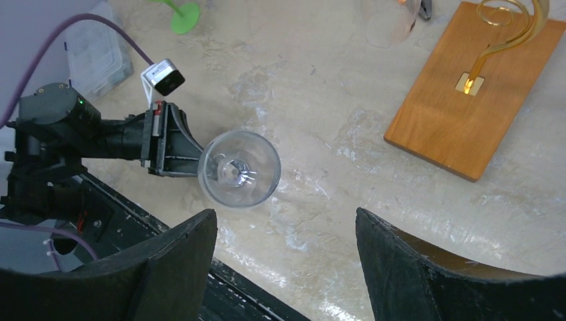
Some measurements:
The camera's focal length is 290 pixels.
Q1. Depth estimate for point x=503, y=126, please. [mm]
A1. 330mm

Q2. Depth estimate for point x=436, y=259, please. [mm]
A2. 79mm

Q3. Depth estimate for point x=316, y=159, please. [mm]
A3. 428mm

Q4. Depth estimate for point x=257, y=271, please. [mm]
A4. 423mm

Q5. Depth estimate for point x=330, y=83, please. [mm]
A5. 448mm

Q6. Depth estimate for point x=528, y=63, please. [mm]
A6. 336mm

